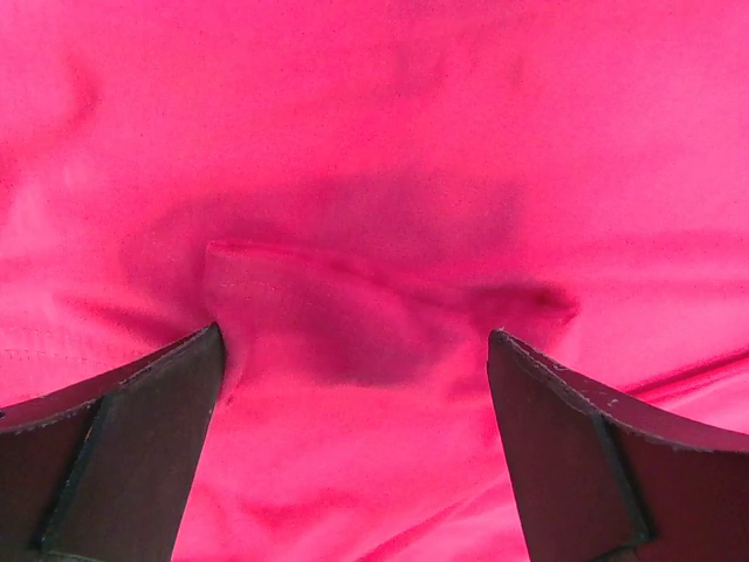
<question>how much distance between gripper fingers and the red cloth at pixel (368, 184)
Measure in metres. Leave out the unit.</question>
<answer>0.049</answer>
